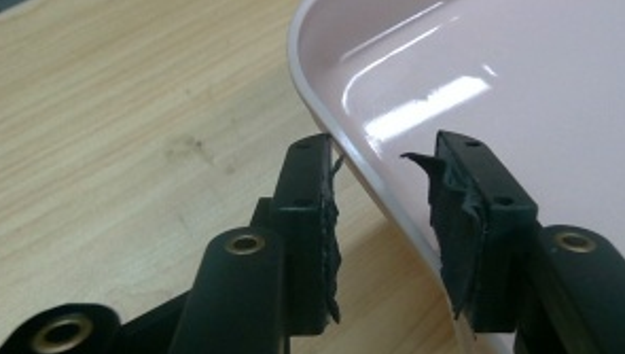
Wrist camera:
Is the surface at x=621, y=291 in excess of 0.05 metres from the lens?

yes

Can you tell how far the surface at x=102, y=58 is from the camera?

0.252 metres

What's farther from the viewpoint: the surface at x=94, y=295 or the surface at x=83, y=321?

the surface at x=94, y=295

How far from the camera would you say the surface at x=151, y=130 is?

0.237 metres

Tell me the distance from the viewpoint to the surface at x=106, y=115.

0.240 metres

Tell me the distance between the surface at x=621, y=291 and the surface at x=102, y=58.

0.257 metres

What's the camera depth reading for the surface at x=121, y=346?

0.064 metres

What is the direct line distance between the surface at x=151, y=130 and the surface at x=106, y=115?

0.024 metres

